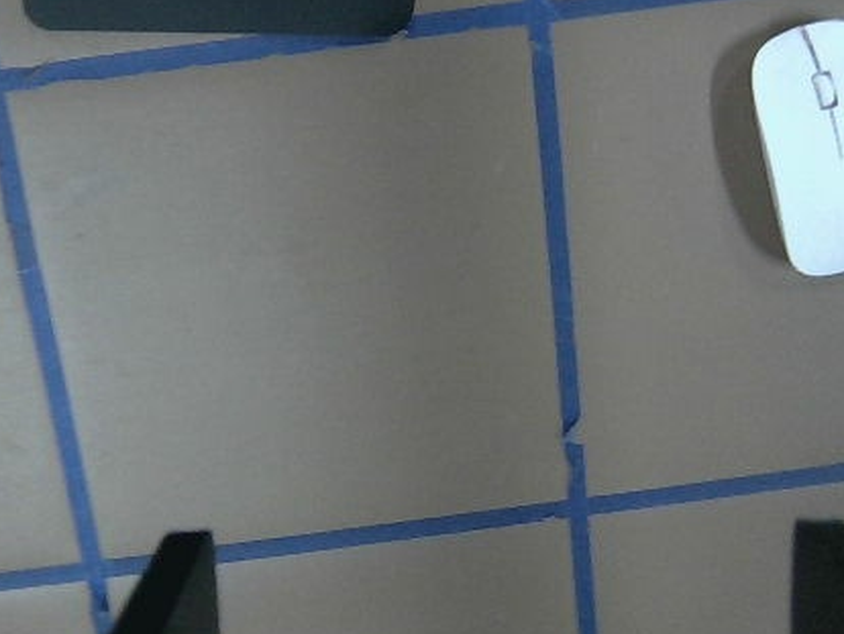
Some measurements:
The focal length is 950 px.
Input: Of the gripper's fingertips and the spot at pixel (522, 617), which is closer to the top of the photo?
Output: The gripper's fingertips are nearer the top of the photo than the spot at pixel (522, 617).
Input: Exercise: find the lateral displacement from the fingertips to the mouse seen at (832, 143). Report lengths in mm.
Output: 157 mm to the right, more or less.
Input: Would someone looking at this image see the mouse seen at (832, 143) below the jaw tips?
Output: No.
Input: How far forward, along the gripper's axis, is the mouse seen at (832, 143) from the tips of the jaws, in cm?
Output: Something like 24.7 cm.
